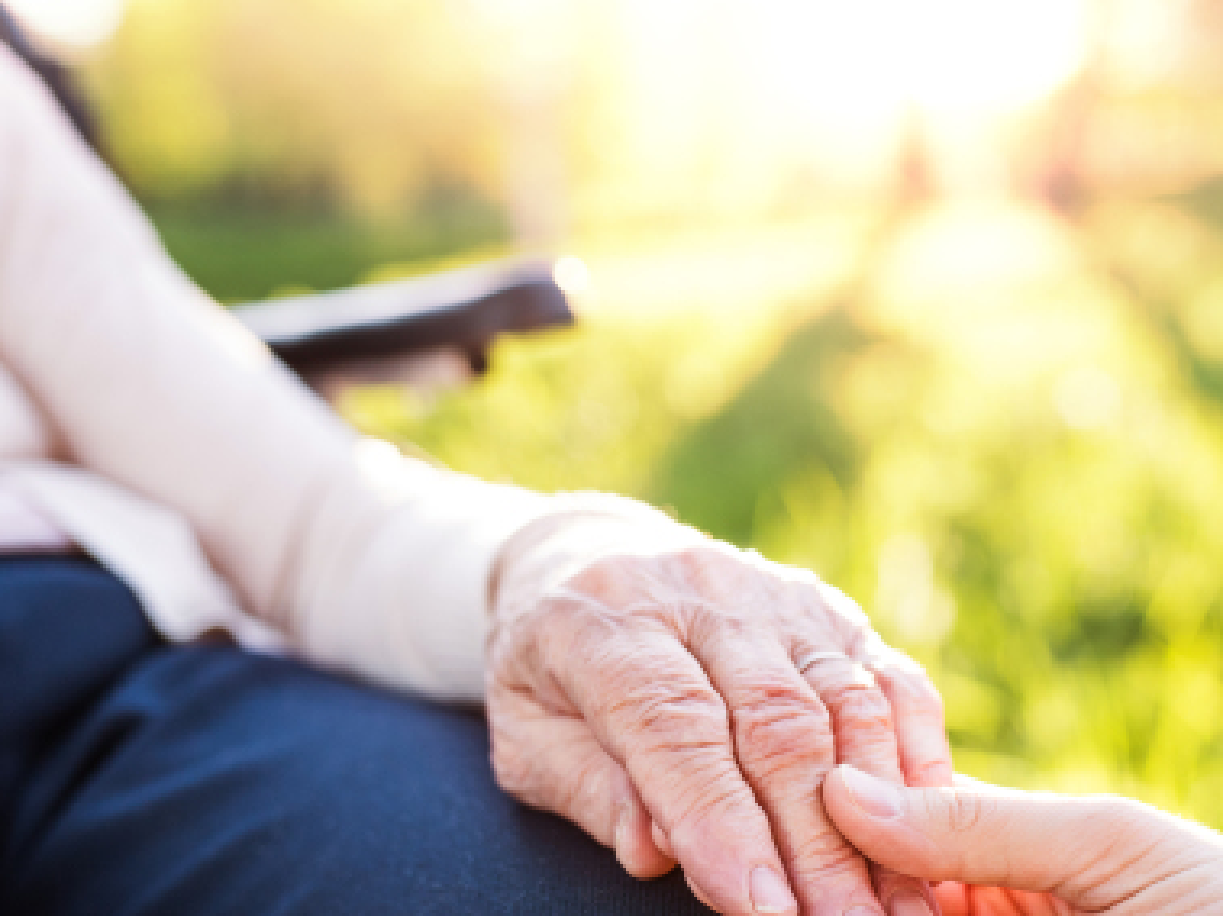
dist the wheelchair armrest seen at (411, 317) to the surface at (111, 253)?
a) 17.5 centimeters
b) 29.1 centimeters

a) 17.5 centimeters

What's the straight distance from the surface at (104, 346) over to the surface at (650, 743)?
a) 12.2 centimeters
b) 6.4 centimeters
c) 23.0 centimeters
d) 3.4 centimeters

c) 23.0 centimeters

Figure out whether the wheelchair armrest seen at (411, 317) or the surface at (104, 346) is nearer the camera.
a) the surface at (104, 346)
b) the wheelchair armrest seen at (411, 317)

a) the surface at (104, 346)

